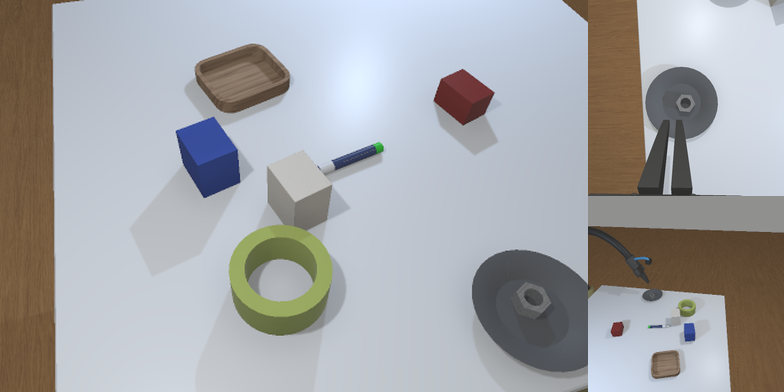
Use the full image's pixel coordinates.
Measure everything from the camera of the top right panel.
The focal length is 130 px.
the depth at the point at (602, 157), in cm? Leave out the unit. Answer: 103
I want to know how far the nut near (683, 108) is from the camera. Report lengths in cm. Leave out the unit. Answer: 25
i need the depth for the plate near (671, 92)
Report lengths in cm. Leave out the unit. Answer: 26
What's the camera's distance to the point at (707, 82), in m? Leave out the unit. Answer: 0.25
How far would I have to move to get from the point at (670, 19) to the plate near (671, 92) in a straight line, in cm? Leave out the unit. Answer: 15
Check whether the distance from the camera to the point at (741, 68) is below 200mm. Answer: No
